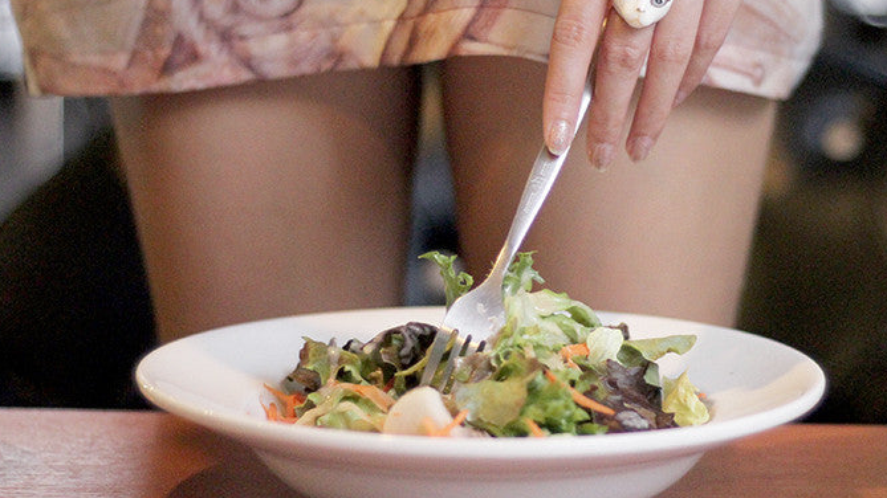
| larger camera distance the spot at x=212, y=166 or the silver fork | The spot at x=212, y=166 |
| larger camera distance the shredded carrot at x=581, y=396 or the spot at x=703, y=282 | The spot at x=703, y=282 |
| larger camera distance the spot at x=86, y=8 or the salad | The spot at x=86, y=8 |
